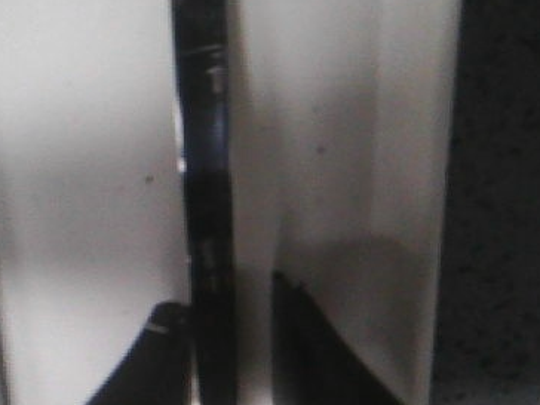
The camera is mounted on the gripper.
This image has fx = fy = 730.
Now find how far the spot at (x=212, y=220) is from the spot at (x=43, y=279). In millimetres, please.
Straight line: 33 millimetres.
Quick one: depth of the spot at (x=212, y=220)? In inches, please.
About 4.7 inches.
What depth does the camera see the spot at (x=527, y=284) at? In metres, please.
It's 0.125 metres away.
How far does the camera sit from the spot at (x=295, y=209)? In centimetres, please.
That's 12.0 centimetres.
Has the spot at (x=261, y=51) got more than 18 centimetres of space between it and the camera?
No.
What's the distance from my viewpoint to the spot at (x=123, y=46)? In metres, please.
Somewhere near 0.111 metres.
